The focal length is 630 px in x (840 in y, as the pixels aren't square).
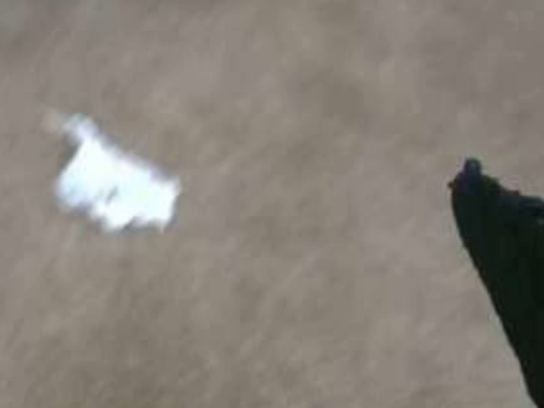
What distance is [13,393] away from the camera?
1.442 ft

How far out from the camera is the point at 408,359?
517 millimetres

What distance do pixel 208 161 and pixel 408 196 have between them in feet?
0.610

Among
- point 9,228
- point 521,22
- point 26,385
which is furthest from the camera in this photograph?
point 521,22

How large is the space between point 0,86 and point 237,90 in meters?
0.248

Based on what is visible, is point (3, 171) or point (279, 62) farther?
point (279, 62)

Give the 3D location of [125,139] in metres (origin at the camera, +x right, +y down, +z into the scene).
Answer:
(-0.144, -0.047, 0.599)

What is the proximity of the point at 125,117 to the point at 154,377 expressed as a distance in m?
0.229

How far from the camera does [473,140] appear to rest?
66.6cm

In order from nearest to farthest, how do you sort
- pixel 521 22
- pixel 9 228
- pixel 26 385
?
pixel 26 385 → pixel 9 228 → pixel 521 22

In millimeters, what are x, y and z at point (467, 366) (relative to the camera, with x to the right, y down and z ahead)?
(147, 95, 522)

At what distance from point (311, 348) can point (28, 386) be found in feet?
0.723

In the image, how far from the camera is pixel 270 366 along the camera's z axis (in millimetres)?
492

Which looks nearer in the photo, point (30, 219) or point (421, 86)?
point (30, 219)

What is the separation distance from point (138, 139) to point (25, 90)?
131 mm

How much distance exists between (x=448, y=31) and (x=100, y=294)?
479 millimetres

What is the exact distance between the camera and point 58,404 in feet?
1.452

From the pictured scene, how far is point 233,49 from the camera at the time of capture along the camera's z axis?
0.700m

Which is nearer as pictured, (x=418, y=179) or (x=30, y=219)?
(x=30, y=219)

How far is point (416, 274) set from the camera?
56.6cm

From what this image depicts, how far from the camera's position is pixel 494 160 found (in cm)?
65.9

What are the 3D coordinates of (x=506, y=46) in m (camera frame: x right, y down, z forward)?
(0.255, -0.132, 0.767)

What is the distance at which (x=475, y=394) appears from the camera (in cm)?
51.0
